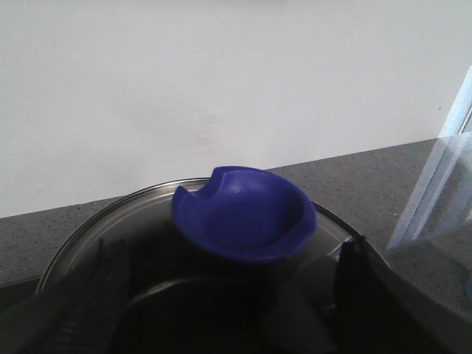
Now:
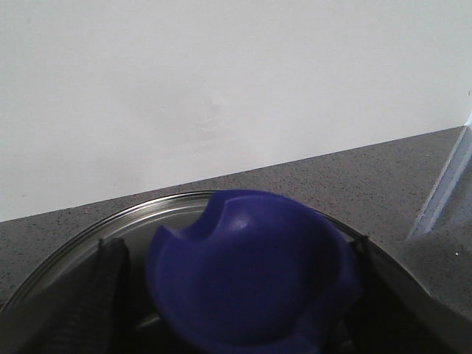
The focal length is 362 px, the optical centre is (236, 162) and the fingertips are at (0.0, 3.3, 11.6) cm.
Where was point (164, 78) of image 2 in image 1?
[164, 91]
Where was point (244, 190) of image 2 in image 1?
[237, 167]
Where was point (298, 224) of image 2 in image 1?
[276, 189]
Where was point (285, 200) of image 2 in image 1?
[267, 174]
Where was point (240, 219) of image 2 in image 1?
[235, 186]
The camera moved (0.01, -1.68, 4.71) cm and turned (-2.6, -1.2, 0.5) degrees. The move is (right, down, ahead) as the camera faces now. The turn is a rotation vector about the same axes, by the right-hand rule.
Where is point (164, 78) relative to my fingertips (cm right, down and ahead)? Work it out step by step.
In image 1: (164, 91)
Lens distortion: small
Corrected for the turn = (164, 91) rotated by (2.6, 1.2, -0.5) degrees = (170, 75)
Parallax in x = 170 - 164 = 6 px, too small to triangulate
Depth by eye ~ 34.9 cm
Right of the camera = (x - centre x) * depth / focal length = (164 - 236) * 34.9 / 362 = -6.9 cm
Down from the camera = (y - centre y) * depth / focal length = (78 - 162) * 34.9 / 362 = -8.1 cm
From the fingertips = (right, down, depth) - fingertips = (-6.9, -8.1, 34.9) - (0.0, 3.3, 11.6) = (-6.9, -11.4, 23.3) cm
Would closing now pinch that exact spot? no
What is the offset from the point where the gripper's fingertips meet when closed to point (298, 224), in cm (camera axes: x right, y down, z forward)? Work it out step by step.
In image 1: (276, 189)
Lens distortion: small
Corrected for the turn = (276, 189) rotated by (2.6, 1.2, -0.5) degrees = (284, 172)
Parallax in y = 172 - 224 = -52 px
Pixels from centre = 172 - 162 = 10 px
Depth = (focal length * move down - pixels from centre * move ahead) / parallax = (362 * (-1.68) - 10 * 4.71) / (-52) = (-608.16 - 47.1) / (-52) = -655.26 / (-52) = 12.6 cm
Right of the camera = (x - centre x) * depth / focal length = (298 - 236) * 12.6 / 362 = 2.2 cm
Down from the camera = (y - centre y) * depth / focal length = (224 - 162) * 12.6 / 362 = 2.2 cm
From the fingertips = (right, down, depth) - fingertips = (2.2, 2.2, 12.6) - (0.0, 3.3, 11.6) = (2.2, -1.1, 1.0) cm
Would closing now pinch that exact spot? maybe
